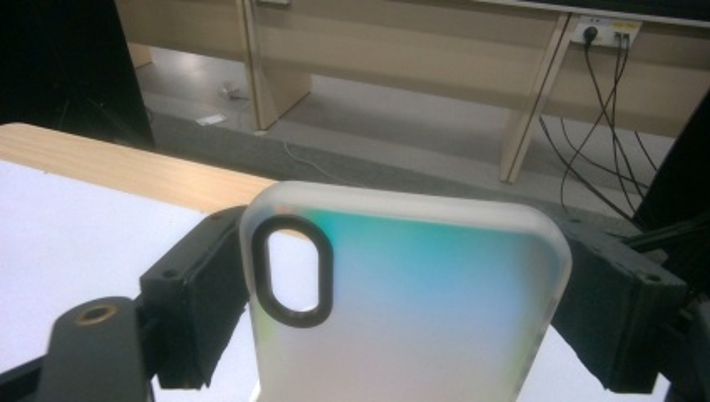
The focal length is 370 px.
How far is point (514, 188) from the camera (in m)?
1.56
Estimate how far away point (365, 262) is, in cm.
7.8
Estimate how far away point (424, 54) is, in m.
1.39
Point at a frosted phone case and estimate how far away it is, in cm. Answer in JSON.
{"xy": [444, 268], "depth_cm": 7.6}
